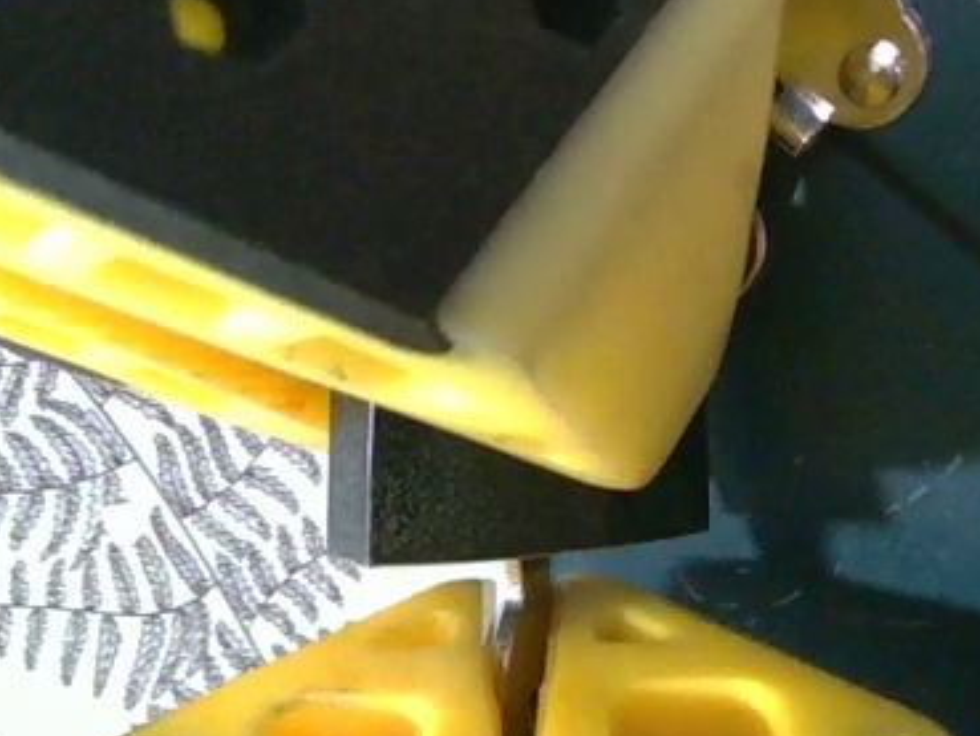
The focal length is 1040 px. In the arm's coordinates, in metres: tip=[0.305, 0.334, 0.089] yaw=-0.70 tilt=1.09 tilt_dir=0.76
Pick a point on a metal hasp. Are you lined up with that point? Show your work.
Metal hasp: at (853, 43)
Spot straight below the gripper: (517, 636)
Offset right in the image ~ 0.019 m
Offset up in the image ~ 0.035 m
Image right, in the arm's axes = (cos(yaw), sin(yaw)) = (cos(-0.70), sin(-0.70)) = (0.765, -0.644)
Image up, in the arm's axes = (-sin(yaw), cos(yaw)) = (0.644, 0.765)
Move = offset right * image right + offset up * image up = 0.019 * (0.765, -0.644) + 0.035 * (0.644, 0.765) = (0.037, 0.015) m
Goal = tip + move = (0.305, 0.334) + (0.037, 0.015) = (0.342, 0.349) m
Distance to move = sqrt(0.037**2 + 0.015**2) = 0.040 m
Lined up (within 0.02 m)? 0.040 >= 0.02, so no
